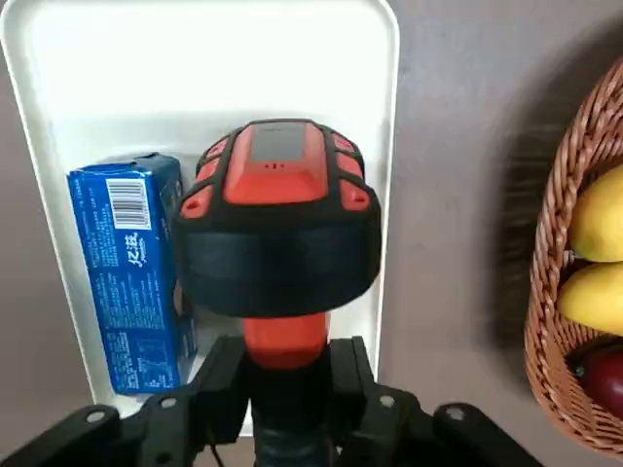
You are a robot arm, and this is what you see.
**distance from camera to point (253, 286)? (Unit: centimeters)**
About 8.9 cm.

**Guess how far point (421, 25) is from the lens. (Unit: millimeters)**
About 253 mm.

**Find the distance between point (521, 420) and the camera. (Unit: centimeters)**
About 36.9 cm.

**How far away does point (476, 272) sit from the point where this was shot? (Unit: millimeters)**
About 315 mm.

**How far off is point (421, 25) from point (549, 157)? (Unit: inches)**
About 5.4 in.

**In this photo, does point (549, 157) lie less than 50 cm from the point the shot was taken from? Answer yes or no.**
Yes.

